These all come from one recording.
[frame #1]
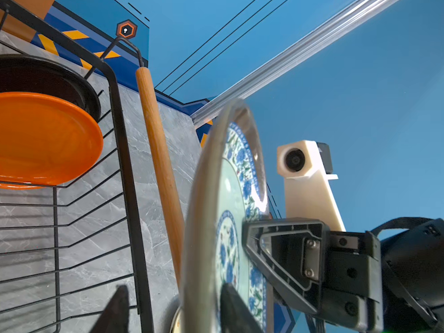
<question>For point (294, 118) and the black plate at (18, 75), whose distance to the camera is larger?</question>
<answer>Point (294, 118), by depth.</answer>
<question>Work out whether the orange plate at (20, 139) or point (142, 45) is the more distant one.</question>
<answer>That would be point (142, 45).</answer>
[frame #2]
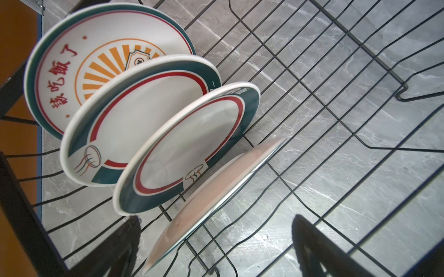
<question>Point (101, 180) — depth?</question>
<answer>I'd say 153 mm.</answer>
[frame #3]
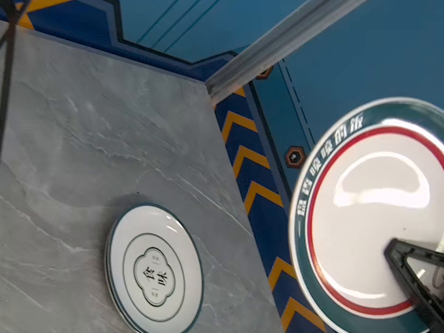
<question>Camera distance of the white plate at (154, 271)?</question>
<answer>Its depth is about 493 mm.</answer>
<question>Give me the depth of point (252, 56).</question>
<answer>Approximately 835 mm.</answer>
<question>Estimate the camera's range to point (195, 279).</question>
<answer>Approximately 544 mm.</answer>
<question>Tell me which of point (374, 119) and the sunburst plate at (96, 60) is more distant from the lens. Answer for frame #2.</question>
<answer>Point (374, 119), I'd say.</answer>
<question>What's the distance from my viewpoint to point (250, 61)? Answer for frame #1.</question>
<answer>Its depth is about 740 mm.</answer>
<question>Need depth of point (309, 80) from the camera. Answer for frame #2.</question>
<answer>Estimated at 257 mm.</answer>
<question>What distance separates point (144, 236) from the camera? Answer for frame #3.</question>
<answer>Looks like 500 mm.</answer>
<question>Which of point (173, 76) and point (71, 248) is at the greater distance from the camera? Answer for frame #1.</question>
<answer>It's point (173, 76).</answer>
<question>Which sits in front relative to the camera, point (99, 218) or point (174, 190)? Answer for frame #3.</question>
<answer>That's point (99, 218).</answer>
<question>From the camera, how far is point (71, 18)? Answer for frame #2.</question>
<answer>That's 121 mm.</answer>
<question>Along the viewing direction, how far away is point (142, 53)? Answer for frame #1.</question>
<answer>I'd say 514 mm.</answer>
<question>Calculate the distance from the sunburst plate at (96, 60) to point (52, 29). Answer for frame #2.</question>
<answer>Estimated: 35 mm.</answer>
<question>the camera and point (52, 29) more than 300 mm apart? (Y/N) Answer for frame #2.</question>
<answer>N</answer>
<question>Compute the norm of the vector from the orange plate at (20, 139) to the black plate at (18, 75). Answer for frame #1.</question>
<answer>They're about 62 mm apart.</answer>
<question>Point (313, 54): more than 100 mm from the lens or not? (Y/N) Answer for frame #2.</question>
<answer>Y</answer>
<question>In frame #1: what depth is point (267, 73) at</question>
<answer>The camera is 787 mm from point (267, 73).</answer>
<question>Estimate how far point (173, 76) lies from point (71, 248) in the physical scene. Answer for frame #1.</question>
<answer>507 mm</answer>
